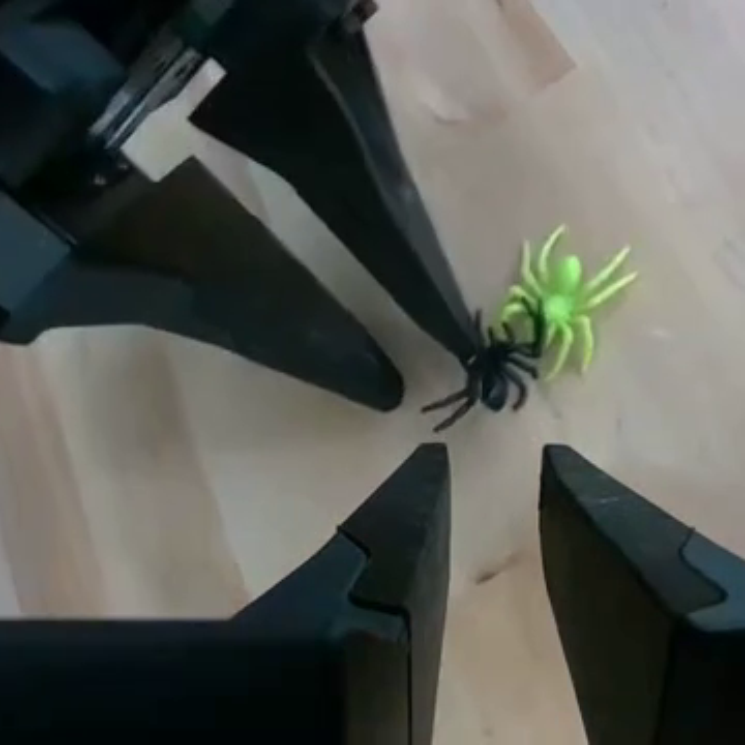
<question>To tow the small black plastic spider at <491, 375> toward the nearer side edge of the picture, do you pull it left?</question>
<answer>No.</answer>
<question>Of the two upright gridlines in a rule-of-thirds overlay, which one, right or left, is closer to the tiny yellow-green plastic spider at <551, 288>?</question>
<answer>Right.</answer>
